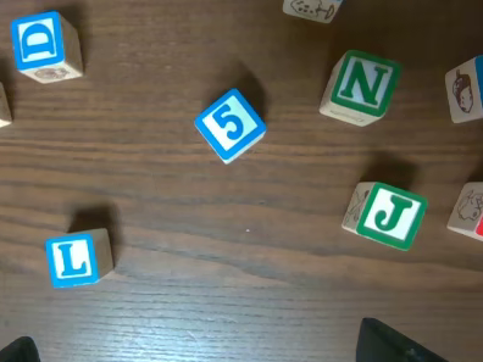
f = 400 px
In the picture, if the blue cube at (45, 37) slid a little to the left, would the sideways gap between the blue cube at (45, 37) and the blue-framed cube at (229, 123) widen? Answer: yes
Which is horizontally closer to the image's left edge, the blue cube at (45, 37) or the blue-framed cube at (229, 123)? Answer: the blue cube
A curtain is raised over the photo from its bottom edge. Which of the blue-framed cube at (229, 123) or the blue cube at (45, 37) gets covered first? Answer: the blue-framed cube
Looking from the bottom of the picture upward, is the blue-framed cube at (229, 123) seen earlier than the blue cube at (45, 37)? Answer: yes
